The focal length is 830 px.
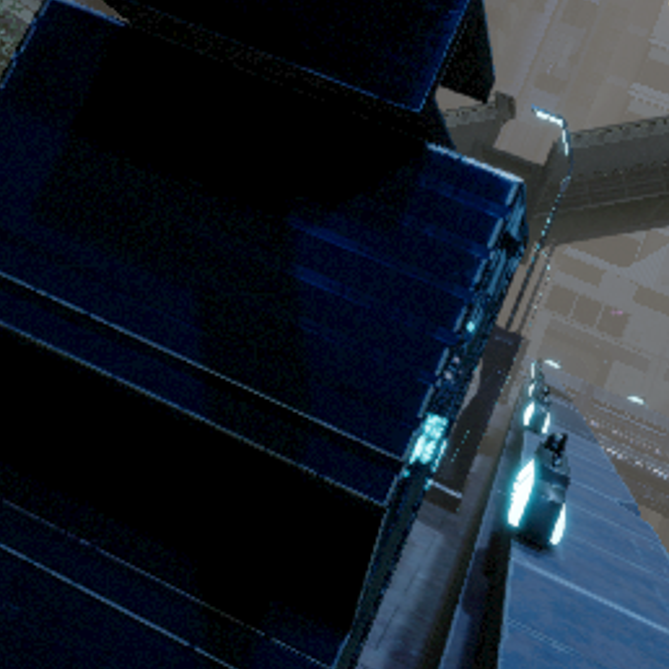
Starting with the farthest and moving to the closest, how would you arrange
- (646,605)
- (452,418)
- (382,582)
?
(646,605) → (452,418) → (382,582)

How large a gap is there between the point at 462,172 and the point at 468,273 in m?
0.31

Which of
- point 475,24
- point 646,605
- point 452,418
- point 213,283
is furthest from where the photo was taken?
point 646,605

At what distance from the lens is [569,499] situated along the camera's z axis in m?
6.85

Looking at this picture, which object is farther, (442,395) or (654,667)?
(654,667)

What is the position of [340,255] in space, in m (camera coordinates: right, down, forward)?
(0.03, -0.25, 2.56)

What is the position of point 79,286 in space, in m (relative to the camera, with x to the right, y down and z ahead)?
(-0.77, -0.18, 2.76)

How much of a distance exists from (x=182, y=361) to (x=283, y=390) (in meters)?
0.33

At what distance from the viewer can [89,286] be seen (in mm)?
2752

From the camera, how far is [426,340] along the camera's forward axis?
8.20ft

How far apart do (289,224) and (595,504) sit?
537cm

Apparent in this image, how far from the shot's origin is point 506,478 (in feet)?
29.3

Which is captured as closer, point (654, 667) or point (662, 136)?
point (654, 667)

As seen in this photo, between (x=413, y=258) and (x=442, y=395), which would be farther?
(x=442, y=395)

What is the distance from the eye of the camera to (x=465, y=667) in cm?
392

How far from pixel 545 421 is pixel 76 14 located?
8755mm

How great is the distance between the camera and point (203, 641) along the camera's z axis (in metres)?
3.15

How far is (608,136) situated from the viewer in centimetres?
1550

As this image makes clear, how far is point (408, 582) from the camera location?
10259 mm

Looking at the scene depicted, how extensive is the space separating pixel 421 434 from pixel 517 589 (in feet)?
5.60

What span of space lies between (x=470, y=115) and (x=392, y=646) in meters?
10.8

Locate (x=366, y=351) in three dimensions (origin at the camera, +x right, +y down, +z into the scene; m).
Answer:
(0.11, 0.03, 2.54)

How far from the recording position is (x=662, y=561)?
5909 mm
